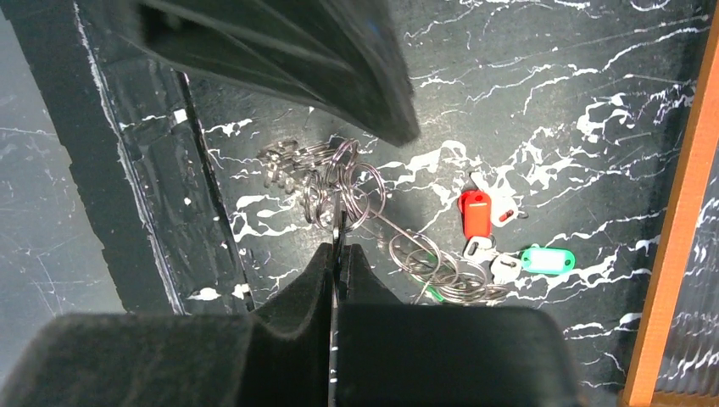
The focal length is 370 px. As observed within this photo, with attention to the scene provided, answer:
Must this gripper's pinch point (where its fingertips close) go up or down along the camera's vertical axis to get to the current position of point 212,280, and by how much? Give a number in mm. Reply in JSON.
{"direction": "down", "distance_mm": 51}

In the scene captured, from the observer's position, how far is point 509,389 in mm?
29

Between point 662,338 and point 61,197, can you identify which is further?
point 61,197

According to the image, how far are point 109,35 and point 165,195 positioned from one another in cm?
13.9

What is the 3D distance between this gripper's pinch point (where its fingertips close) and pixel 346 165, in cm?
16.9

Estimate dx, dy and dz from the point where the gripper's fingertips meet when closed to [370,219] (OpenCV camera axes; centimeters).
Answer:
(1.7, -0.7, 17.4)

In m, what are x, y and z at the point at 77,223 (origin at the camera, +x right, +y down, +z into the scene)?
(-0.262, 0.015, 0.337)

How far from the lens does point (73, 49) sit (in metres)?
0.304

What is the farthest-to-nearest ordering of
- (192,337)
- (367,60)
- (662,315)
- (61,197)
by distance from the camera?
(61,197) → (662,315) → (367,60) → (192,337)

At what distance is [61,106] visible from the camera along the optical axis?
0.314 metres

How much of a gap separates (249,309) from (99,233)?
155 mm

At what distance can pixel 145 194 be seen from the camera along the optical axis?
329 mm

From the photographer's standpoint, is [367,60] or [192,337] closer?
[192,337]

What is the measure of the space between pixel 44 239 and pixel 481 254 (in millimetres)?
404

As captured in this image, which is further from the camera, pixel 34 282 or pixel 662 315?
pixel 34 282

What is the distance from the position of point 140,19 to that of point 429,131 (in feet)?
0.814

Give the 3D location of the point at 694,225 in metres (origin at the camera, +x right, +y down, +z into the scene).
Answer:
(0.265, 0.015, 0.288)

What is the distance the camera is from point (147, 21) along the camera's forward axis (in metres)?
0.084

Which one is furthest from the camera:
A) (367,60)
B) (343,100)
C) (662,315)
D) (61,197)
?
(61,197)

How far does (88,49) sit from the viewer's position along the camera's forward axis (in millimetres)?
303

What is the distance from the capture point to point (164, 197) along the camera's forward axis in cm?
32.9

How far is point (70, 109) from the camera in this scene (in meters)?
0.315

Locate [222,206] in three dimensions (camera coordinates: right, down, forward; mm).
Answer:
(-124, -1, 331)

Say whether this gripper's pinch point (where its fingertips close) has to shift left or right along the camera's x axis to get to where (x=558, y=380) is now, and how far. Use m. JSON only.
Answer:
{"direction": "right", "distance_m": 0.024}

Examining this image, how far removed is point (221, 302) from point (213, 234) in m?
0.067

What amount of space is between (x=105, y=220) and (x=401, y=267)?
27.4cm

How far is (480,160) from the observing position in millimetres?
308
